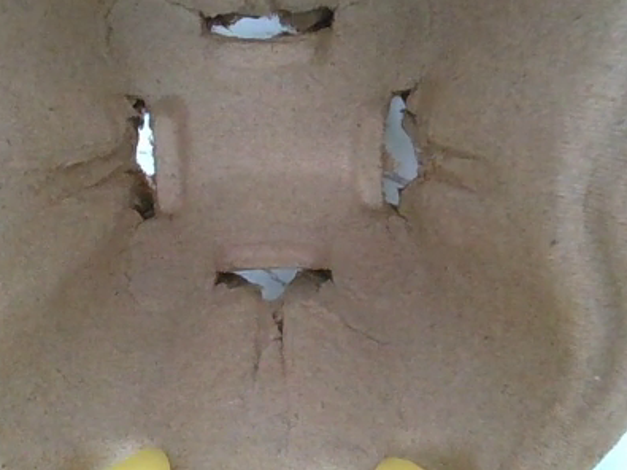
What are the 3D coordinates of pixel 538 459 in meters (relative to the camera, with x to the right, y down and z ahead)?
(0.030, 0.030, 0.084)

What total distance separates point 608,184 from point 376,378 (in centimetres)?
4.5

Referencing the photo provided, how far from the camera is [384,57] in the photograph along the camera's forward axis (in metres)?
0.102

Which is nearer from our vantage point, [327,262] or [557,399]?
[557,399]

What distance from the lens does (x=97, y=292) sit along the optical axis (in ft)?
0.342

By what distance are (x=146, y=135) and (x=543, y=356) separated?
2.91 inches

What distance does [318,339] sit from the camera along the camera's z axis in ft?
0.348

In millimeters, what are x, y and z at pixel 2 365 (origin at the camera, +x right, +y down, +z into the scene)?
(-45, 19, 86)

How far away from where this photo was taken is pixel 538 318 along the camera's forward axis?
0.281 feet

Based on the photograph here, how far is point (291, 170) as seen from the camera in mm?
111

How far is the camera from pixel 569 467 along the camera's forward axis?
0.084 meters

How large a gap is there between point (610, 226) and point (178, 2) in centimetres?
7.1

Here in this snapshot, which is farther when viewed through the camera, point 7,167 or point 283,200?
point 283,200

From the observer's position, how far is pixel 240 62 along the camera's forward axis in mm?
105

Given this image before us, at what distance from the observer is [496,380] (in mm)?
91

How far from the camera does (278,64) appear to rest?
105mm

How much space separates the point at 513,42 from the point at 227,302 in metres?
0.063

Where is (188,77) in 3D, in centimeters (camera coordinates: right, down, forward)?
(-2.1, -2.7, 10.5)

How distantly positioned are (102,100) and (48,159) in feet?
0.051

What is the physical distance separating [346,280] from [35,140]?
57 millimetres
